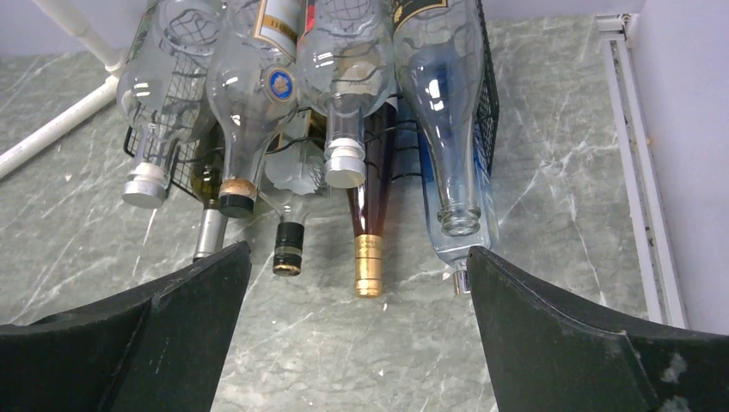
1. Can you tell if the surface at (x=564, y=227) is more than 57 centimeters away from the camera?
no
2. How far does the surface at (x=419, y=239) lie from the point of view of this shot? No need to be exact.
roughly 44 centimeters
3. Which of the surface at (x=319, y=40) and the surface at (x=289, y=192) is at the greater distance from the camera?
the surface at (x=289, y=192)
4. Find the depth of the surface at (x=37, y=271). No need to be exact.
roughly 52 centimeters
